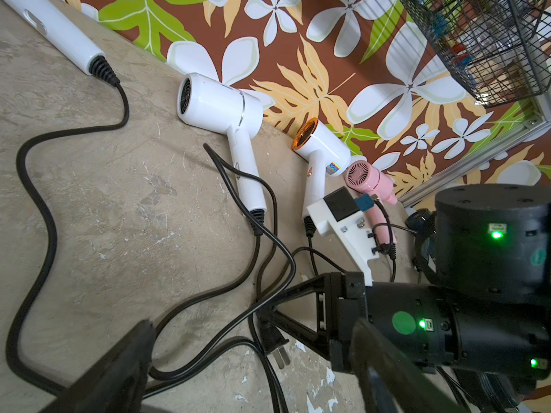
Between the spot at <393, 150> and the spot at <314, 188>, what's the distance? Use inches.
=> 16.0
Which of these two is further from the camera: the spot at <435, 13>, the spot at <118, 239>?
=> spot at <435, 13>
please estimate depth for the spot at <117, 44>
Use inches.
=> 12.8
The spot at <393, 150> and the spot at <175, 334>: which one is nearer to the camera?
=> spot at <175, 334>
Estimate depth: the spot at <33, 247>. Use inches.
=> 6.1
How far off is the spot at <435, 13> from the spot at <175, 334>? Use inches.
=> 17.7
